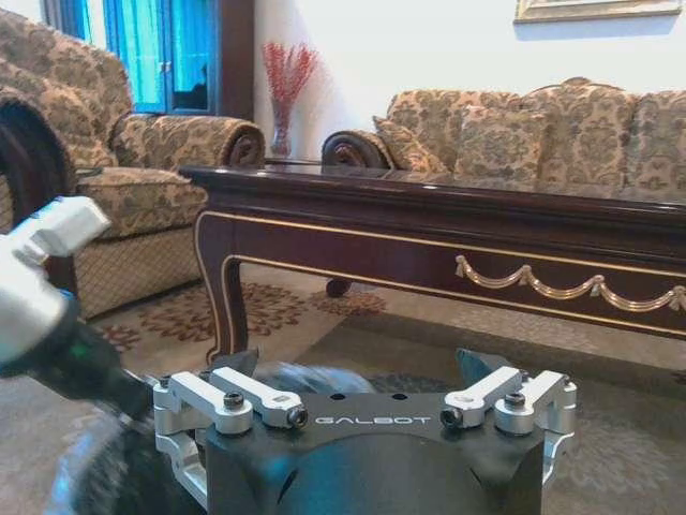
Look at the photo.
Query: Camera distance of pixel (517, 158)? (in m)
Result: 2.139m.
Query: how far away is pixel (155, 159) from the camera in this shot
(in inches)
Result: 68.9in.
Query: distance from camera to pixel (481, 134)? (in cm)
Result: 218.6cm.
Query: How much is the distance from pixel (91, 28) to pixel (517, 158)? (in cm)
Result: 325.2cm.
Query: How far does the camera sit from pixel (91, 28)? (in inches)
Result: 125.9in.
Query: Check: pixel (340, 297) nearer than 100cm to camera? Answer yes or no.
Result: No.
